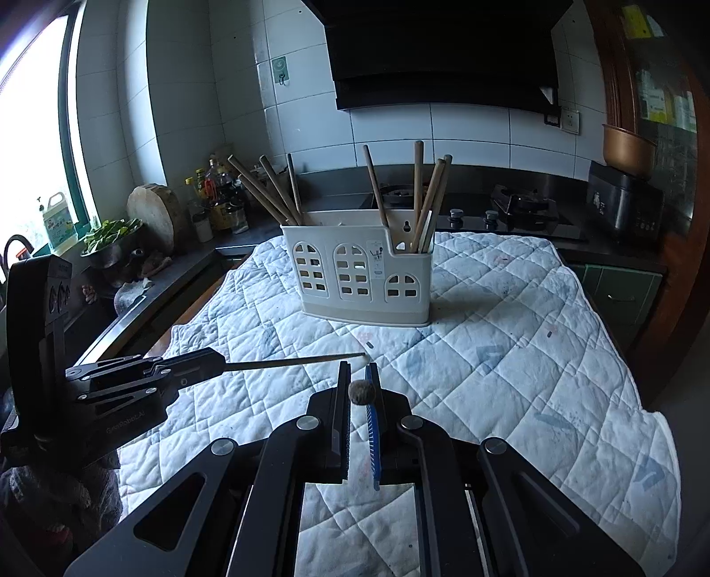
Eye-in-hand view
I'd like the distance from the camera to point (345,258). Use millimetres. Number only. 333
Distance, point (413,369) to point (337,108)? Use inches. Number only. 40.8
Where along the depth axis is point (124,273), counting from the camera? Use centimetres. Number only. 70.6
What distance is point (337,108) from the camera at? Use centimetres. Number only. 88.5
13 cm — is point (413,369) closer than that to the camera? no
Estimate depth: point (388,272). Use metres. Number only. 0.331
